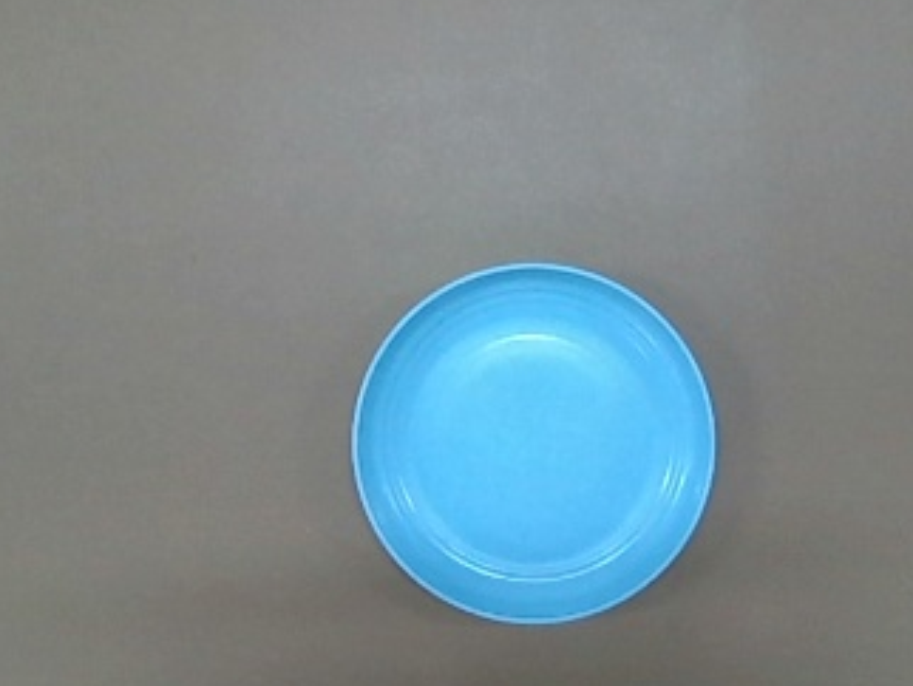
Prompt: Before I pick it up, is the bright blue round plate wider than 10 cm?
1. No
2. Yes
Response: 2

